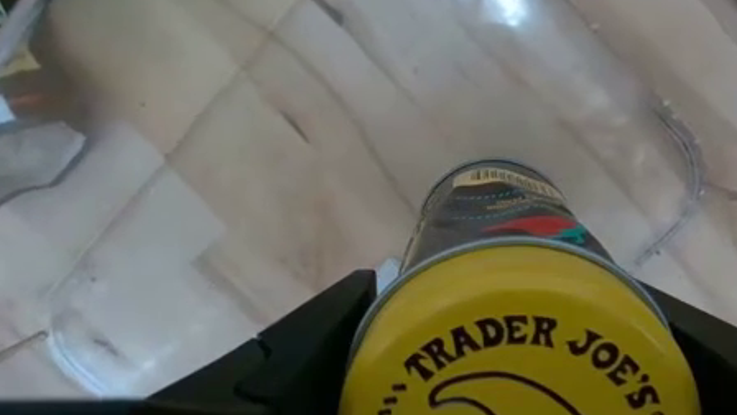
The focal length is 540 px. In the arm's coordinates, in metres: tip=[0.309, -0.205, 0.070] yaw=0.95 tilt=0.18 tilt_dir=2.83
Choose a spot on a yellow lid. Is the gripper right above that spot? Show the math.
Yellow lid: pixel (519, 394)
Where the gripper would land: (496, 296)
Offset right in the picture ≈ 0.001 m
Offset up in the picture ≈ 0.003 m
Picture right, in the arm's axes = (cos(yaw), sin(yaw)) = (cos(0.95), sin(0.95)) = (0.582, 0.813)
Picture up, in the arm's axes = (-sin(yaw), cos(yaw)) = (-0.813, 0.582)
Move = offset right × picture right + offset up × picture up = 0.001 × (0.582, 0.813) + 0.003 × (-0.813, 0.582) = (-0.002, 0.003) m
New position = tip + move = (0.309, -0.205) + (-0.002, 0.003) = (0.307, -0.202) m
Length of the move = √((-0.002)² + 0.003²) = 0.004 m
Lined up (within 0.02 m)? 0.004 < 0.02, so yes
